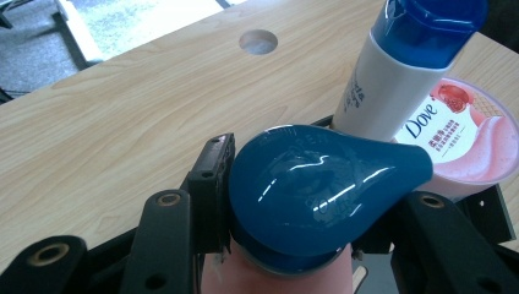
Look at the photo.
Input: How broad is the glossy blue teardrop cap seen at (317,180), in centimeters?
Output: My estimate is 4.5cm.
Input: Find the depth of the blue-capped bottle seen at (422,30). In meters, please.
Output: Close to 0.098m.
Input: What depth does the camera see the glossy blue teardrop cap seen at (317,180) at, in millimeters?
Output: Approximately 72mm.
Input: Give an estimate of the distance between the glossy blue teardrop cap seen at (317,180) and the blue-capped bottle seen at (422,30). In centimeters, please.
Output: approx 7.4cm
